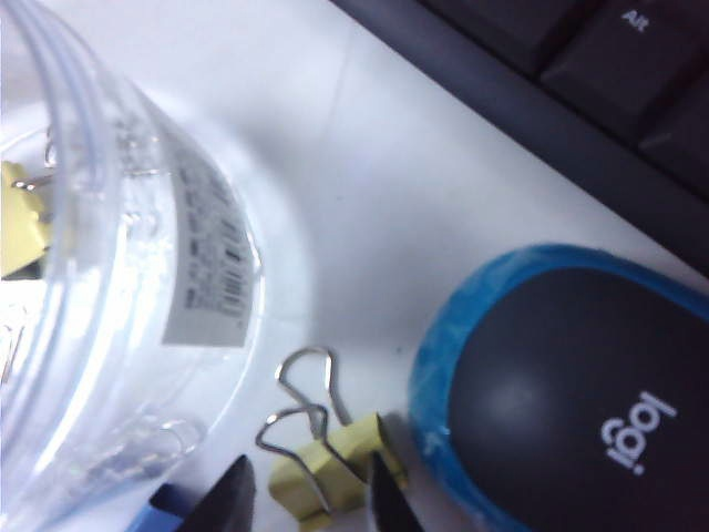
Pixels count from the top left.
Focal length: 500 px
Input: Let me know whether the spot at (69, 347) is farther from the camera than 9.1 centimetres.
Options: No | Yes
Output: No
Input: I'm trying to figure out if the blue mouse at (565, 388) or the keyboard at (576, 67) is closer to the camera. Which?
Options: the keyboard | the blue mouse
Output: the blue mouse
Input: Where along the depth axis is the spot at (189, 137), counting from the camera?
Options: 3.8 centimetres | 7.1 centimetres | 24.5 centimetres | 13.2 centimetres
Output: 13.2 centimetres
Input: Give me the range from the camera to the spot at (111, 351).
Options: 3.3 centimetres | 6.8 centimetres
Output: 6.8 centimetres
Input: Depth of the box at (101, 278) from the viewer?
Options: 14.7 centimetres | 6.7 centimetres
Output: 6.7 centimetres
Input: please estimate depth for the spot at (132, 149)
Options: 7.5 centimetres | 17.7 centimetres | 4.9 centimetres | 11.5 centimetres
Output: 7.5 centimetres
